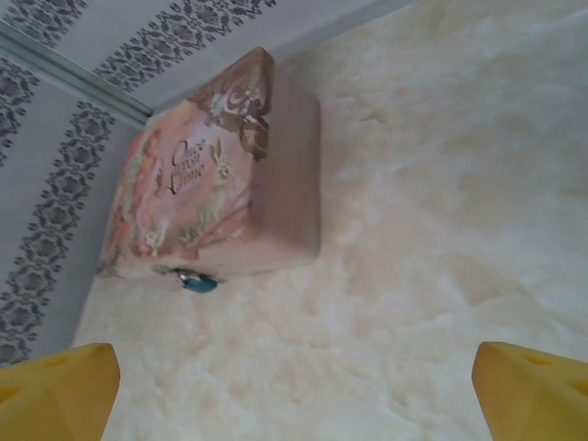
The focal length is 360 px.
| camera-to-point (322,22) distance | 41 centimetres |
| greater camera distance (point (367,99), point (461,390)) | point (367,99) |
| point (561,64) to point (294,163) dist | 19 centimetres |
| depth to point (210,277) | 36 centimetres |
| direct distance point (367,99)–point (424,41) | 6 centimetres |
